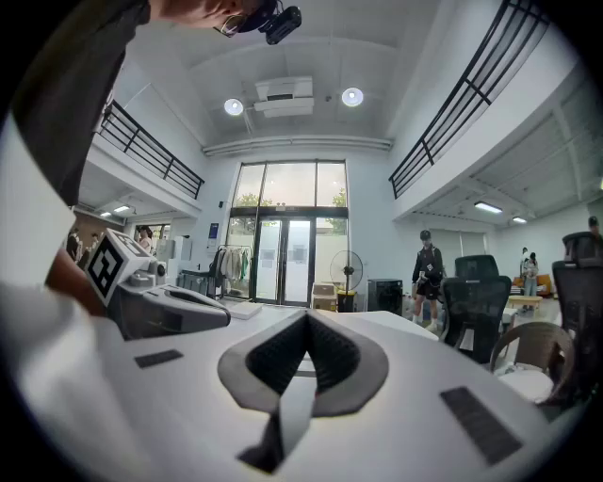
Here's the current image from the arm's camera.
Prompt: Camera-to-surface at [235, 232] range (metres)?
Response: Around 4.15 meters.

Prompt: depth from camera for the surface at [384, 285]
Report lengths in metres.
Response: Around 2.65 meters.

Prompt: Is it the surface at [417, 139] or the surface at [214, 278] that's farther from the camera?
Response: That would be the surface at [214, 278].

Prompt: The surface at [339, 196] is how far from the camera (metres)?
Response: Approximately 4.22 meters.

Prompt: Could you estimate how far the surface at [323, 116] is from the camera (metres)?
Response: Depth: 3.82 meters.

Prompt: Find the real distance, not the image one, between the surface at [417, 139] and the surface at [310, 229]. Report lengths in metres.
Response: About 3.65 meters apart.

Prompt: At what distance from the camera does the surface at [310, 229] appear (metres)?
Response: Depth: 4.01 meters.

